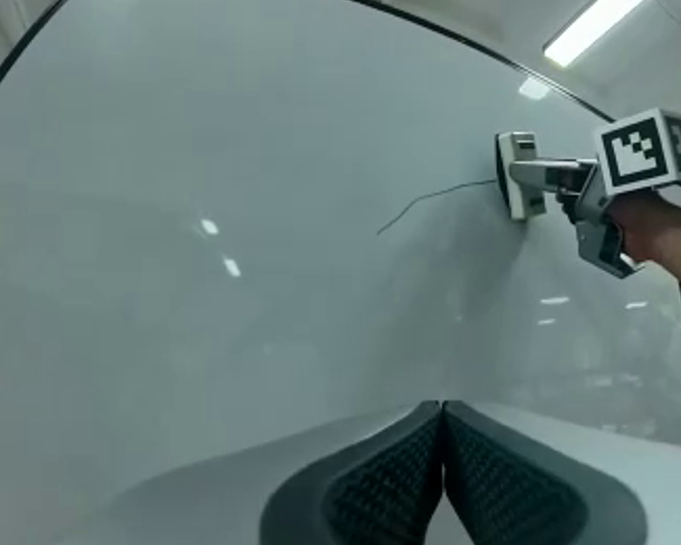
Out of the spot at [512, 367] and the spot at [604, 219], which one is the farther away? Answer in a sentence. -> I think the spot at [512, 367].
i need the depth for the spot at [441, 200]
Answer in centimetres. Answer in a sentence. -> It's 36.6 centimeters away.
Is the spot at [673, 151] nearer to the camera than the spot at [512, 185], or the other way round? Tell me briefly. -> Closer: the spot at [673, 151]
